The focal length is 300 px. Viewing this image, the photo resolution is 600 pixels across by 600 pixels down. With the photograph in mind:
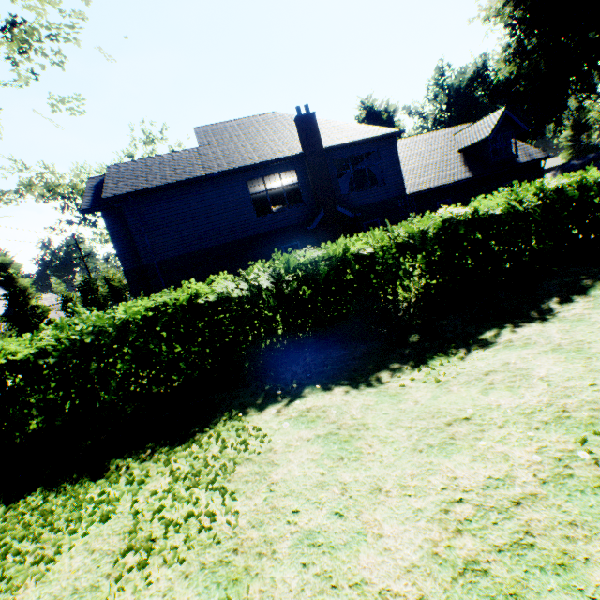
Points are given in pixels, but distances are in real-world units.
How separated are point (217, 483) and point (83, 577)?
57.7 inches

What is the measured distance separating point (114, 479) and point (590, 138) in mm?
107902

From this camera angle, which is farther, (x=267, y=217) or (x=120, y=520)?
(x=267, y=217)

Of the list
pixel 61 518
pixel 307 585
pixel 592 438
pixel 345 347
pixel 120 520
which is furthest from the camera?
pixel 345 347

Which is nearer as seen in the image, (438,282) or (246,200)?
(438,282)

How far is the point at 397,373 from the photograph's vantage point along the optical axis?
225 inches

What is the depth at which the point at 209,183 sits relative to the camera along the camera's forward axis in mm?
15406

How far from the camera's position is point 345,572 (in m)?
2.45

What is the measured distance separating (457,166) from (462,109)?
2034 inches

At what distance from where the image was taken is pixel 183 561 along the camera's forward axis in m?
2.90

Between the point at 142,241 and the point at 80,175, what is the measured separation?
33.2m

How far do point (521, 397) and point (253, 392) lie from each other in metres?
4.44

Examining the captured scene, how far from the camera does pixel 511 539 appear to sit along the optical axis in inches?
98.6

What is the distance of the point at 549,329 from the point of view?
5621mm

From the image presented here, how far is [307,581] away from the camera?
244 cm

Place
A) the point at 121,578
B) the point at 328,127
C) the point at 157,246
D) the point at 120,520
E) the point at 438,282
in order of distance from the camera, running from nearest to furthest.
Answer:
the point at 121,578 → the point at 120,520 → the point at 438,282 → the point at 157,246 → the point at 328,127

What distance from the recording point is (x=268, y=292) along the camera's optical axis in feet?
21.8

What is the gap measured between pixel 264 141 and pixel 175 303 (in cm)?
1385

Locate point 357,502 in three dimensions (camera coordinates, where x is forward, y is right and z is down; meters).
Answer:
(3.09, 0.59, 2.09)

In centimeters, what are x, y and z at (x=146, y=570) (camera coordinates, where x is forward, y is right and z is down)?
(293, -150, 264)

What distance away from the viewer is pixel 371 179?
87.2ft

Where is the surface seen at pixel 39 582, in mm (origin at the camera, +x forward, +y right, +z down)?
(3156, -2737, 2974)

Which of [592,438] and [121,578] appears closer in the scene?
[121,578]
